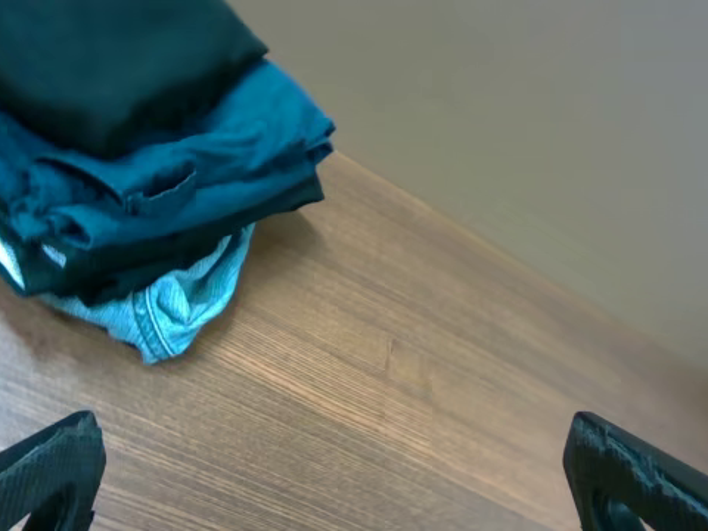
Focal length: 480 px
Where in the image do you see a pale light-blue garment, and how far from the camera (in mm)?
(x=176, y=303), 250 mm
Guess how far pixel (x=443, y=193) is from the lens.
Looks like 617 mm.
At what distance from the camera does pixel (x=606, y=339) appear?
It's roughly 608 mm from the lens.
